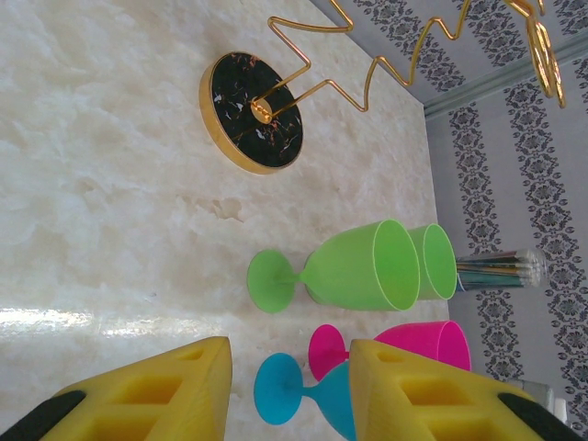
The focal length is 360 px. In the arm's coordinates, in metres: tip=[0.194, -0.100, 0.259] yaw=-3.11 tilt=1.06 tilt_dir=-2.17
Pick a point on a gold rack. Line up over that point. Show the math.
Gold rack: pixel (260, 107)
Where the gripper would land: (40, 346)
Gap right in the picture ≈ 0.175 m
Gap up in the picture ≈ 0.283 m
Picture right, in the arm's axes = (cos(yaw), sin(yaw)) = (cos(-3.11), sin(-3.11)) = (-1.000, -0.032)
Picture up, in the arm's axes = (-sin(yaw), cos(yaw)) = (0.032, -1.000)
Move = gap right · picture right + gap up · picture up = 0.175 · (-1.000, -0.032) + 0.283 · (0.032, -1.000) = (-0.166, -0.289) m
Target = tip + move = (0.194, -0.100) + (-0.166, -0.289) = (0.028, -0.389) m
Distance to move = √((-0.166)² + (-0.289)²) = 0.333 m
Lined up before moving (within 0.02 m)? 0.333 ≥ 0.02, so no
